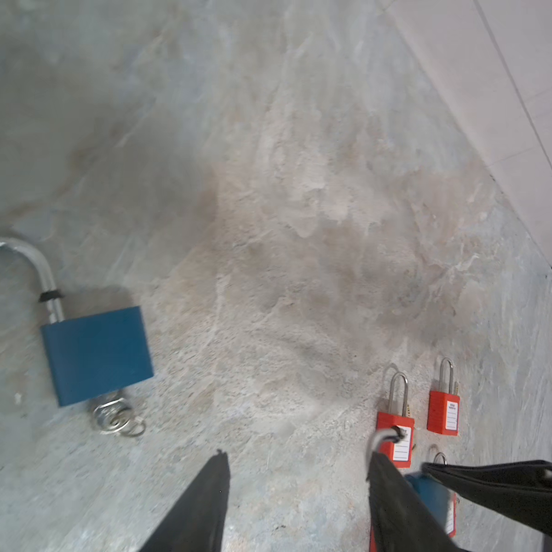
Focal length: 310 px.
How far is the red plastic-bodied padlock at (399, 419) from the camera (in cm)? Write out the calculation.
Real size ≈ 4.0 cm
Endpoints: (376, 419), (413, 419)
Size in the image = 413 - 376 = 37 px
Depth = focal length * real size / size in the image = 310 * 4.0 / 37 = 33.5 cm
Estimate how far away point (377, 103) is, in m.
0.35
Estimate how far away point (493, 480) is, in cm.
18.2
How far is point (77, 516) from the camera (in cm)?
16.1
